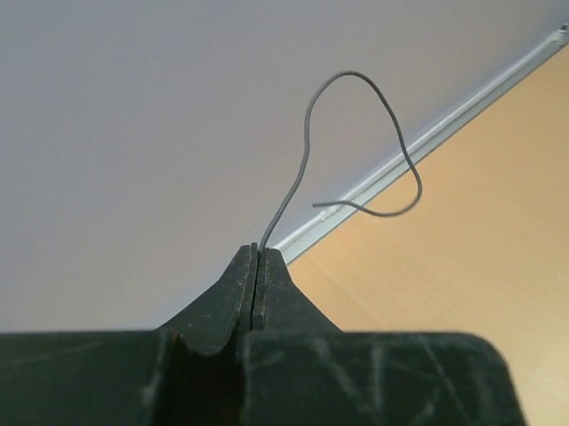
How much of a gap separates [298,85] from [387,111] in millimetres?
168

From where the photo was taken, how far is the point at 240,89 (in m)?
0.423

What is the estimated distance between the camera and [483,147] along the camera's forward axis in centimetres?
59.9

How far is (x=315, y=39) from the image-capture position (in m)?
0.441

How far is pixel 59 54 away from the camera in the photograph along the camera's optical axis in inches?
12.34

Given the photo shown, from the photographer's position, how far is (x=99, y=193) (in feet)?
1.299

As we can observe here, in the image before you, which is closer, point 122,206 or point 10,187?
point 10,187

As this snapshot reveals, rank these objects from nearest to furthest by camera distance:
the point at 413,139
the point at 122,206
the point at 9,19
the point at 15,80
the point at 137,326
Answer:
1. the point at 9,19
2. the point at 15,80
3. the point at 122,206
4. the point at 137,326
5. the point at 413,139

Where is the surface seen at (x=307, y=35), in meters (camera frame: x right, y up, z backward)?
(0.023, 0.184, -0.433)

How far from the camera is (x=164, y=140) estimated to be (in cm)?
40.6

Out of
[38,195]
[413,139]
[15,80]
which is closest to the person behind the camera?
[15,80]

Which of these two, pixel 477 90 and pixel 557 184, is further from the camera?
pixel 477 90

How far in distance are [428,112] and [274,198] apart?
27.8 cm

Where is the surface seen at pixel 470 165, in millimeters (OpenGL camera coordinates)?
(259, 66, -584)

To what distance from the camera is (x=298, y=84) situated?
1.513 ft

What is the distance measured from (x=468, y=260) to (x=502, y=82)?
344 millimetres

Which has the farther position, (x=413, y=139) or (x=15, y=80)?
(x=413, y=139)

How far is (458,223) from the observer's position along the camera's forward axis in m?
0.531

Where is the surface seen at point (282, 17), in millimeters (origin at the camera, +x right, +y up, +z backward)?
(-2, 190, -404)

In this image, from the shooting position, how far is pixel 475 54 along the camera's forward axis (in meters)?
0.617

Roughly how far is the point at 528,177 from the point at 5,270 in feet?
1.999

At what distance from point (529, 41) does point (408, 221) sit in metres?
0.397

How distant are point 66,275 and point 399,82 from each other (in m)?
0.463
